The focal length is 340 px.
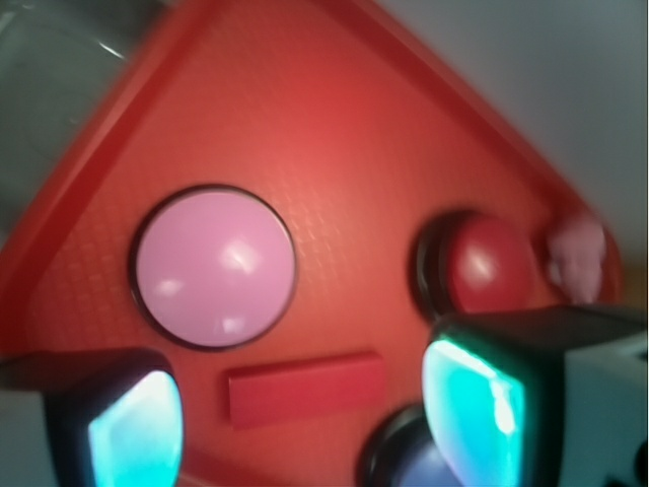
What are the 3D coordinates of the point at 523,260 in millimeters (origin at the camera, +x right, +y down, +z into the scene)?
(139, 8, 210)

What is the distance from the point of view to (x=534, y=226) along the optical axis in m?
0.260

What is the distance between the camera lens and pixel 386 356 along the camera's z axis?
0.699 feet

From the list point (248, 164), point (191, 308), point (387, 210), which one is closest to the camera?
point (191, 308)

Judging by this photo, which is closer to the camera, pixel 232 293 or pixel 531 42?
pixel 232 293

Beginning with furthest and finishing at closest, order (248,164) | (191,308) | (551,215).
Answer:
(551,215) → (248,164) → (191,308)

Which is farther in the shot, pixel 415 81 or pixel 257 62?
pixel 415 81

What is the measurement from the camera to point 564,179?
0.867ft

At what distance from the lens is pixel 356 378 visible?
19.1 centimetres

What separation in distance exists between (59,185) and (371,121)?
178 mm

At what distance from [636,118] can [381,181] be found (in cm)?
18.9

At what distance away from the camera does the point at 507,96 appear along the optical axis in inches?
9.77

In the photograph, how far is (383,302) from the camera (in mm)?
214

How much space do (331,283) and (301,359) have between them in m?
0.048

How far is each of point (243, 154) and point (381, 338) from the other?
0.140 metres

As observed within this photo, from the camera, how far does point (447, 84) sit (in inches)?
8.88

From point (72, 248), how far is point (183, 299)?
6.8 centimetres

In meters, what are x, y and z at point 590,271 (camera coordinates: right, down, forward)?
(0.212, 0.017, 0.235)

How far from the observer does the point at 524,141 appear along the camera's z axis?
0.252 m

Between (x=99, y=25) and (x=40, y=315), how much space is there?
0.197m

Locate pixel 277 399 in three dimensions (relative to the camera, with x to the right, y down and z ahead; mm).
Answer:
(-16, 80, 177)

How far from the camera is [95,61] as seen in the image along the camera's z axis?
0.715 ft

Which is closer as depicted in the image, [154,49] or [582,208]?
[154,49]
